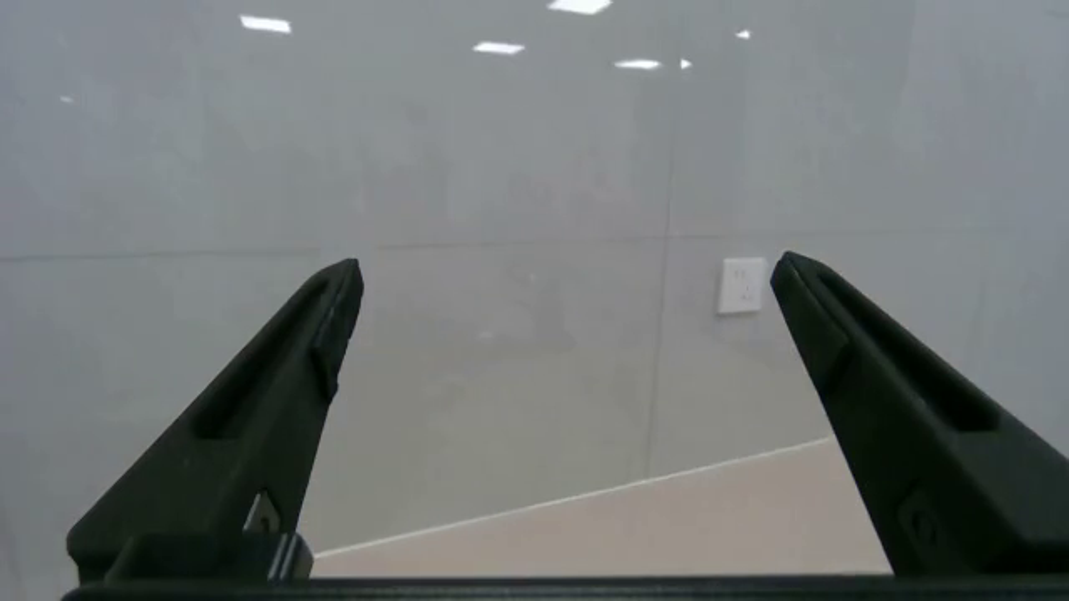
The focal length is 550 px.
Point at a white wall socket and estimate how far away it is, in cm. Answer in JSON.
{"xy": [742, 286], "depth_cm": 91.6}
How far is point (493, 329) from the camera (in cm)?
74.2
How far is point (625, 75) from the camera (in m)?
0.735
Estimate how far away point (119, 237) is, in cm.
54.9
